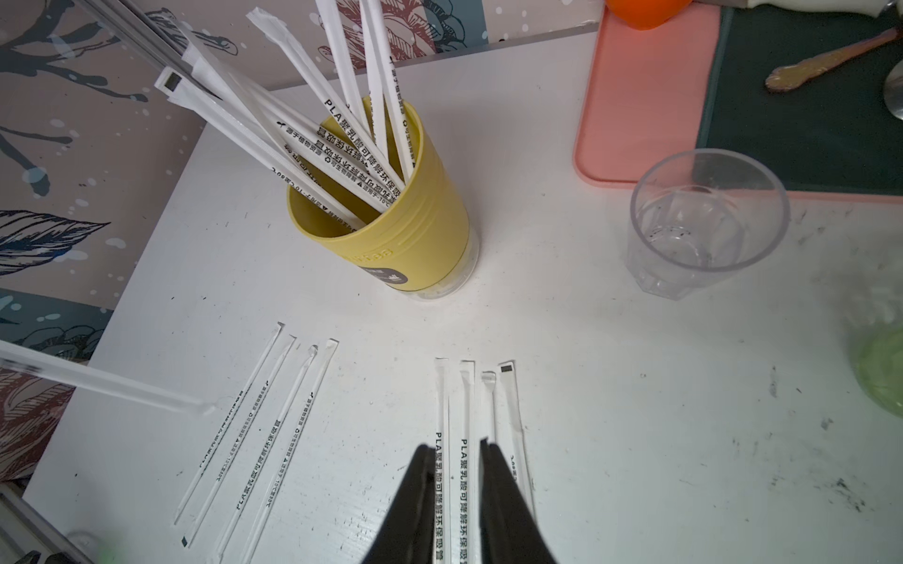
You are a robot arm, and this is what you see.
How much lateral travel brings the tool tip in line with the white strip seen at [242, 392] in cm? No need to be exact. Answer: From here, 26 cm to the left.
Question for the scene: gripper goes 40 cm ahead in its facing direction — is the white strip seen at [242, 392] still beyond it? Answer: no
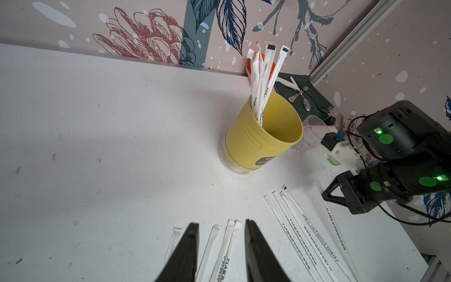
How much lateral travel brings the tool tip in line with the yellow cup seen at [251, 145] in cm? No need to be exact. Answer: From here, 5 cm to the right.
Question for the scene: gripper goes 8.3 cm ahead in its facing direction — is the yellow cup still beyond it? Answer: yes
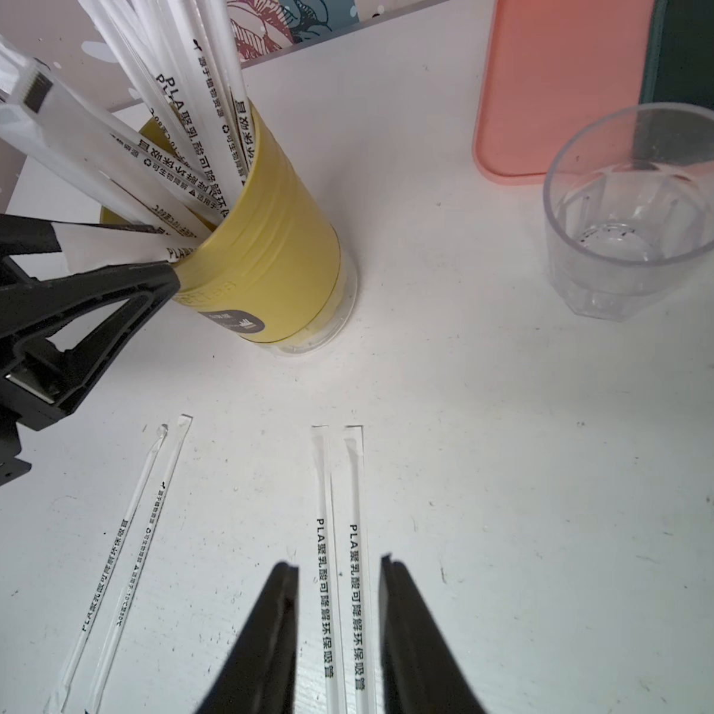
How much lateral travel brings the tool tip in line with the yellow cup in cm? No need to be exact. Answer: From here, 4 cm to the left.
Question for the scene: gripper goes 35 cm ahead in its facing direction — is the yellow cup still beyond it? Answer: no
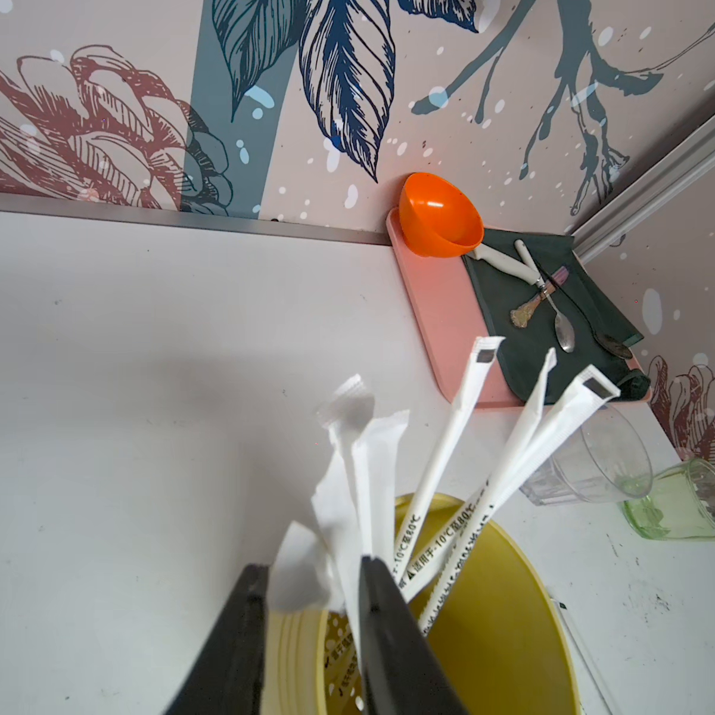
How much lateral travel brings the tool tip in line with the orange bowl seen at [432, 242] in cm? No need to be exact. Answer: From here, 13 cm to the right.
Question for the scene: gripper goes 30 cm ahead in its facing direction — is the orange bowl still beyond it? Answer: yes
